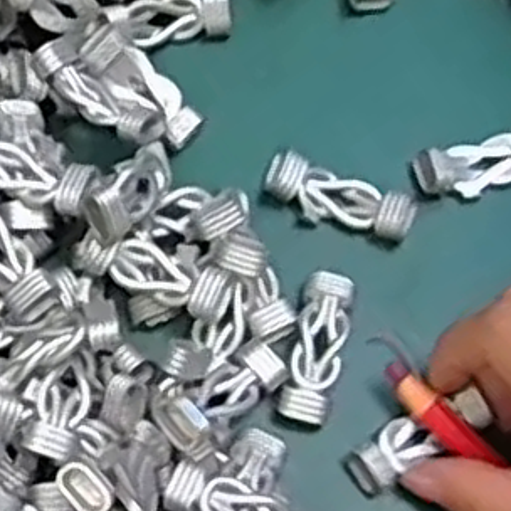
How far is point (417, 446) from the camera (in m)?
0.308
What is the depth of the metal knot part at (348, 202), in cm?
33.4
